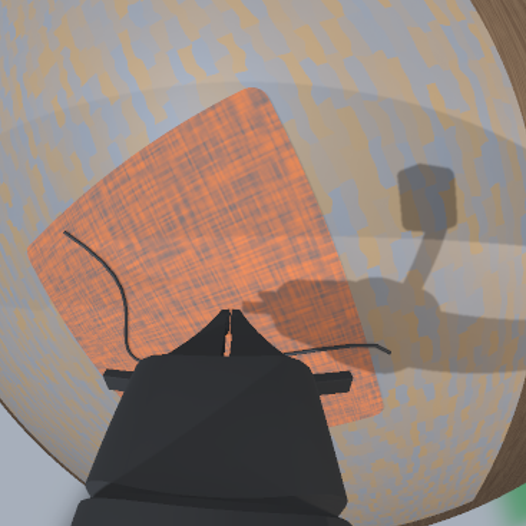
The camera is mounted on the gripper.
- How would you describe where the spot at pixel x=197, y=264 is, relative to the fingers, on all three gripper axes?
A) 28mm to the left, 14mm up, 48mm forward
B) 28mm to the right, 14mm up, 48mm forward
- A
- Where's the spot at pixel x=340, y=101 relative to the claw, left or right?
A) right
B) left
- A
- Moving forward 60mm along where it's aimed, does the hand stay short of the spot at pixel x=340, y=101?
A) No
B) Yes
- A
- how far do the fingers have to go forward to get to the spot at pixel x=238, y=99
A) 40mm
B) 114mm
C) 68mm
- A
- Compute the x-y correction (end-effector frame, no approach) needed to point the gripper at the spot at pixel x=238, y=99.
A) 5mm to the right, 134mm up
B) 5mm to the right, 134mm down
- A
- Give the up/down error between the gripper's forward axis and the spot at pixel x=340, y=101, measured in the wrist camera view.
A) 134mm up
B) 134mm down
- A
